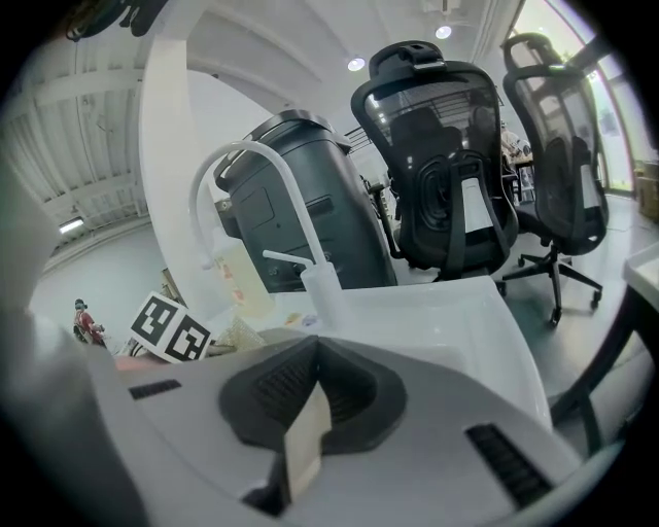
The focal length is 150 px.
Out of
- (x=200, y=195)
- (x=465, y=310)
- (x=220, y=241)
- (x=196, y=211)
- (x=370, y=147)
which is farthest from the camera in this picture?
(x=370, y=147)

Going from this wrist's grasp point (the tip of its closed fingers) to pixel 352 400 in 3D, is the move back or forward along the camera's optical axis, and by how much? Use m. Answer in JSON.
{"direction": "back", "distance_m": 0.038}

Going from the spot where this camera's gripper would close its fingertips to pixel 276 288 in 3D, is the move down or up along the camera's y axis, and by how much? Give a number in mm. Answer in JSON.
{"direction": "down", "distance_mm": 60}

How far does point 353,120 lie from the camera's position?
140.32 inches

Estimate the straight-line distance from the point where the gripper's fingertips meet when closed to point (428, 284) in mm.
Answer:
219

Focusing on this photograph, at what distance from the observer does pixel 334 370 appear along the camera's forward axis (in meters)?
0.082

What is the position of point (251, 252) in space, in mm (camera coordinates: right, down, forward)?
(-307, -41, 631)

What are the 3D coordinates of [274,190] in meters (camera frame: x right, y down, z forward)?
(-0.167, -0.245, 0.492)

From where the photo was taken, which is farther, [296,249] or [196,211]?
[296,249]

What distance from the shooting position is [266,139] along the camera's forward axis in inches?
16.22

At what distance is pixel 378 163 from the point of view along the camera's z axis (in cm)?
357.9

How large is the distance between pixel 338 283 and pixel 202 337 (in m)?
0.211

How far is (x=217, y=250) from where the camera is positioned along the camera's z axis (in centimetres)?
34.0

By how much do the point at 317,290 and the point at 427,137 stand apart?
560mm

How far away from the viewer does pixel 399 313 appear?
226mm

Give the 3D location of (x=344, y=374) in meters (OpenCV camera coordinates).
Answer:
(0.012, 0.061, 0.074)

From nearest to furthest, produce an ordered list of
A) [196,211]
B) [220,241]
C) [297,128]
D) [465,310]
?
[465,310]
[196,211]
[220,241]
[297,128]

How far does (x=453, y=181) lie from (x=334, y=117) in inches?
198.78

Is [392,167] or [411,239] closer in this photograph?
[392,167]

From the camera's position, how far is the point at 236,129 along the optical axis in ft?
4.335

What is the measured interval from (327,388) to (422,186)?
59.2 centimetres

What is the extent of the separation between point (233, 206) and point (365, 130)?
599 mm

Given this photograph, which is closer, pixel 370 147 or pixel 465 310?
pixel 465 310

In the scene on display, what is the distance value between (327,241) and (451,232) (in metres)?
0.399

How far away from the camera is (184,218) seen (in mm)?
437

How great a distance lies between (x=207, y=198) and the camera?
0.511 metres

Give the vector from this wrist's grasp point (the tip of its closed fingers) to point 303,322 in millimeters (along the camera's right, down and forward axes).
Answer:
(-36, 76, 210)
